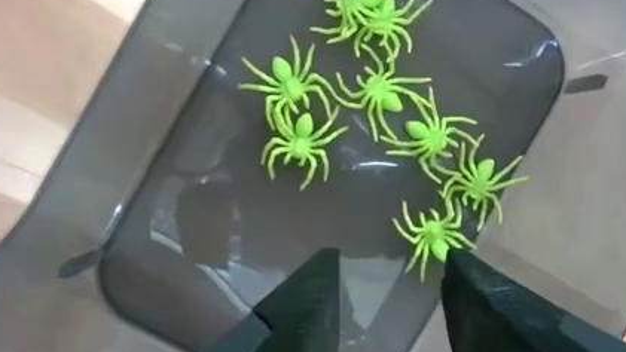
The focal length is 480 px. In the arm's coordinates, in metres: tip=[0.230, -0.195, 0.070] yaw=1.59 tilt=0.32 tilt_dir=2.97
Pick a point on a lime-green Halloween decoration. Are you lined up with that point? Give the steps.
Lime-green Halloween decoration: pixel (434, 235)
Where the gripper would land: (373, 236)
Offset right in the image ~ 0.022 m
Offset up in the image ~ 0.001 m
Image right, in the arm's axes = (cos(yaw), sin(yaw)) = (cos(1.59), sin(1.59)) = (-0.019, 1.000)
Image up, in the arm's axes = (-sin(yaw), cos(yaw)) = (-1.000, -0.019)
Move = offset right * image right + offset up * image up = 0.022 * (-0.019, 1.000) + 0.001 * (-1.000, -0.019) = (-0.001, 0.022) m
Target = tip + move = (0.230, -0.195) + (-0.001, 0.022) = (0.229, -0.173) m
Distance to move = sqrt((-0.001)**2 + 0.022**2) = 0.022 m
Lined up (within 0.02 m)? 0.022 >= 0.02, so no
